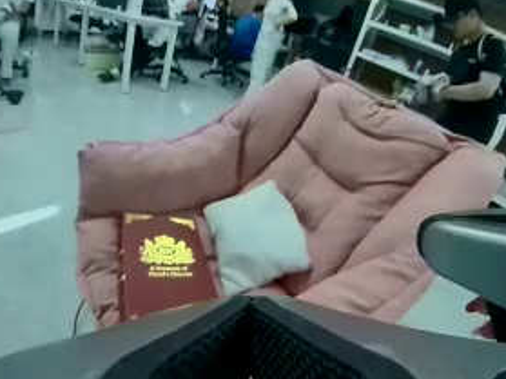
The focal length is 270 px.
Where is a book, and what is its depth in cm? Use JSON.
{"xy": [162, 260], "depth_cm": 48.8}
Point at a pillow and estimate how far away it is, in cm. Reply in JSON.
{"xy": [254, 234], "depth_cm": 57.1}
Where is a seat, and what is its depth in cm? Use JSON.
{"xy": [363, 155], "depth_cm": 61.5}
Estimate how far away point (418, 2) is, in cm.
257.7
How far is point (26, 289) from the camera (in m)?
0.773
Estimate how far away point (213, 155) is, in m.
0.686
